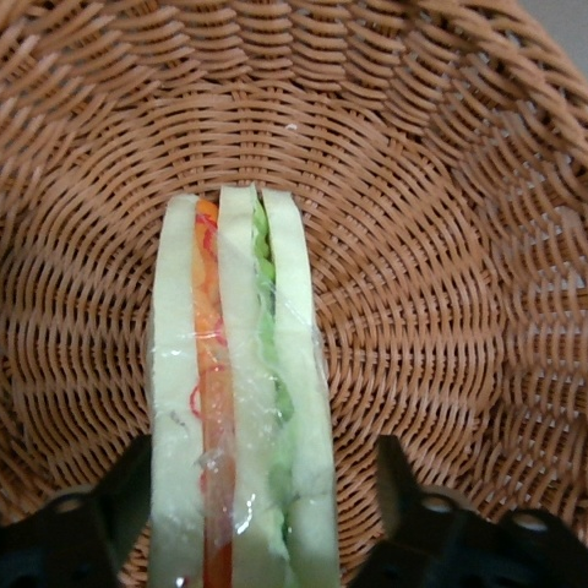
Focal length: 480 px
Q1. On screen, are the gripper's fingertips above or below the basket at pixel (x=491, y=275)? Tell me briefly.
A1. The gripper's fingertips appear below the basket at pixel (x=491, y=275) in the frame.

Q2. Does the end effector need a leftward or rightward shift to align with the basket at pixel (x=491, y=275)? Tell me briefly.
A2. Right.

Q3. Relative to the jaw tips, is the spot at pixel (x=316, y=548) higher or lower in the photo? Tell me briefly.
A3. The spot at pixel (x=316, y=548) is lower in the photo.

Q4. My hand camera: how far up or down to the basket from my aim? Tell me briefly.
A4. Move 5.7 centimetres up.

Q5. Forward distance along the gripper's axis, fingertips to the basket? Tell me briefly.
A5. Around 4.1 centimetres forward.

